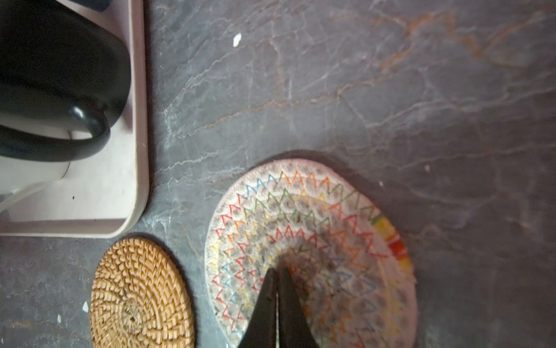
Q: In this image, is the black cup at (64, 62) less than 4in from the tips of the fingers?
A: No
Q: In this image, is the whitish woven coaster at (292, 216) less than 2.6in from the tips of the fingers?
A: Yes
